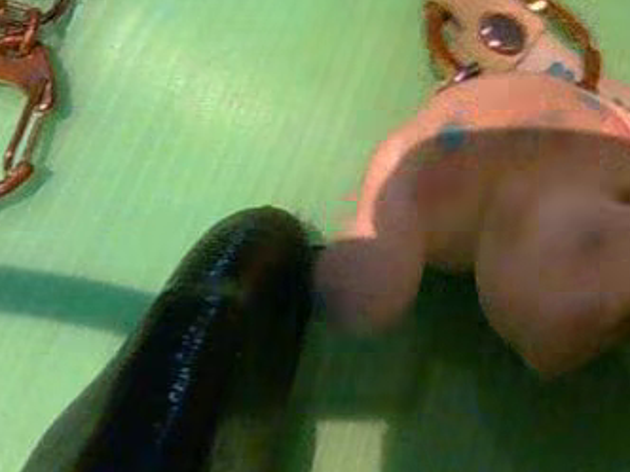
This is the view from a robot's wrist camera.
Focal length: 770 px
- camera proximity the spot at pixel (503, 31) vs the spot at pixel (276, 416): the spot at pixel (276, 416)
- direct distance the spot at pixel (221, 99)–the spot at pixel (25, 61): 2.8 centimeters
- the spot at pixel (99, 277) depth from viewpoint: 10.4 centimeters
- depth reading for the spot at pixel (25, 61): 11.4 centimeters
